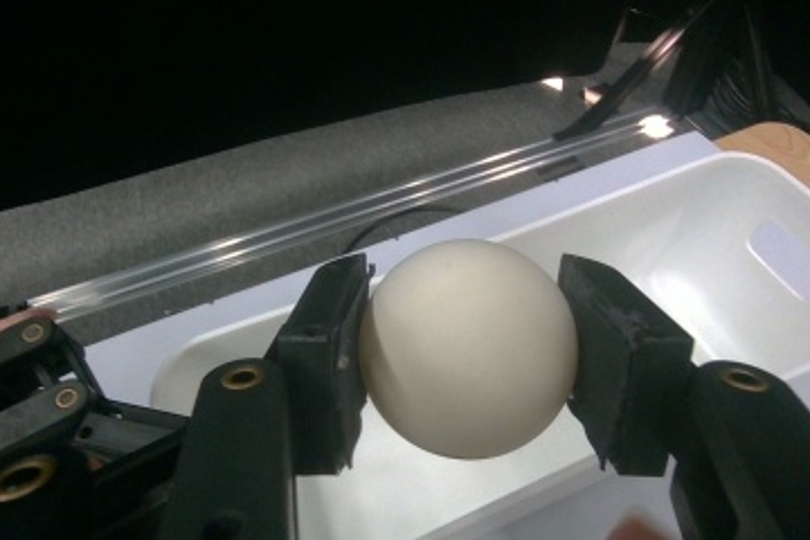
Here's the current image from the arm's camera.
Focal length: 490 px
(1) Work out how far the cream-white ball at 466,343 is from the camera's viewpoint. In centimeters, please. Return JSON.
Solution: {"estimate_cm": 7.9}
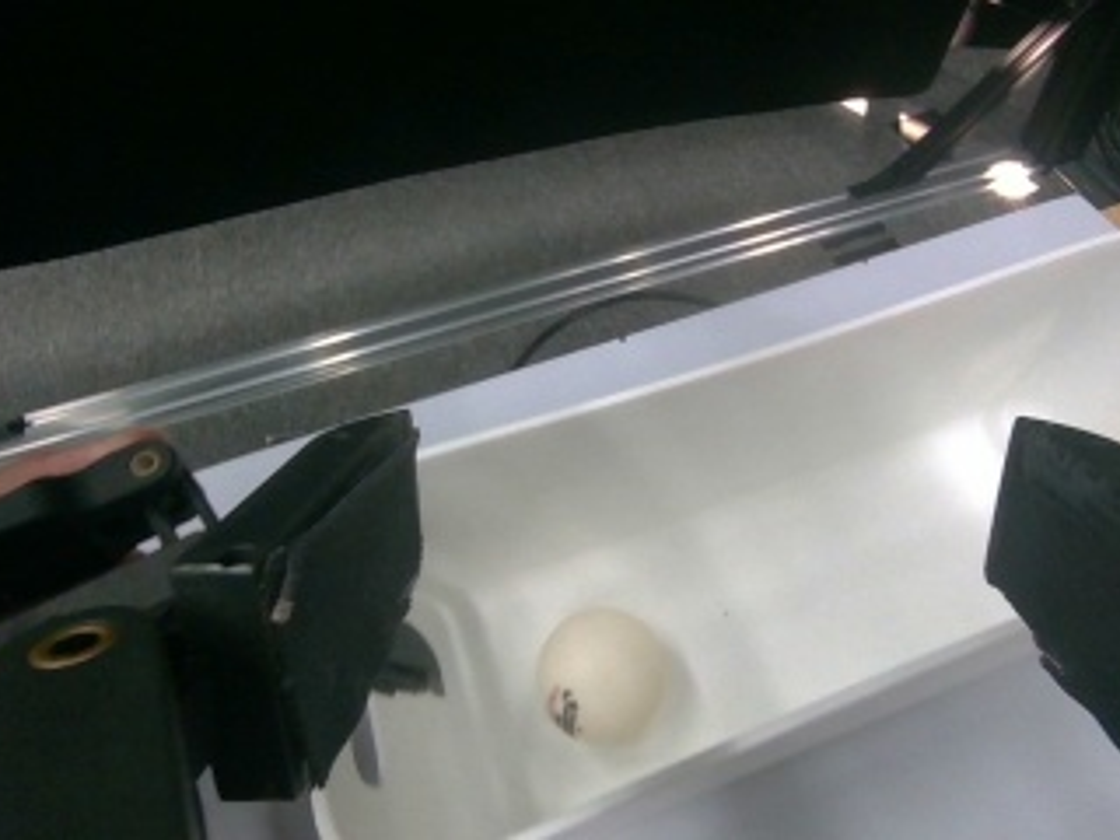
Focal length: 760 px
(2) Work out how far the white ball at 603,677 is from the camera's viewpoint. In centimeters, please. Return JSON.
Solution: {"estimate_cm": 25.7}
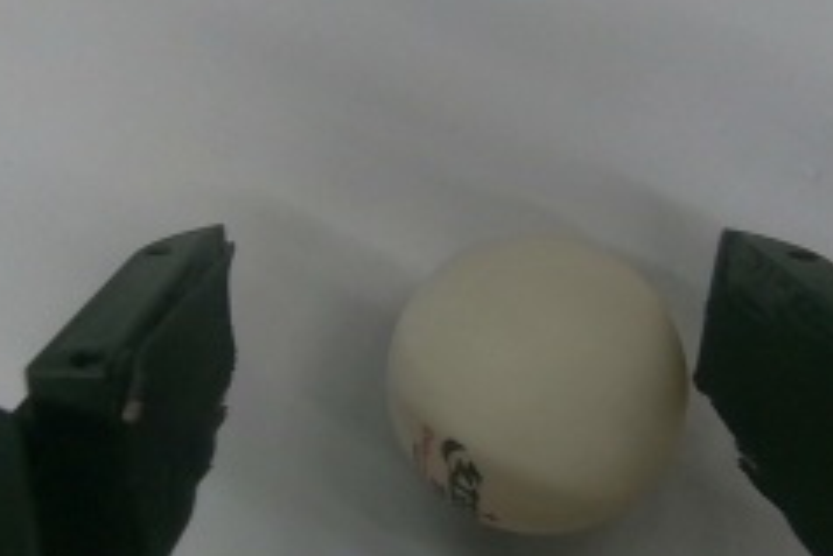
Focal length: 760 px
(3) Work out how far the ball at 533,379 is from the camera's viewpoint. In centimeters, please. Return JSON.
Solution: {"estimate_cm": 8.8}
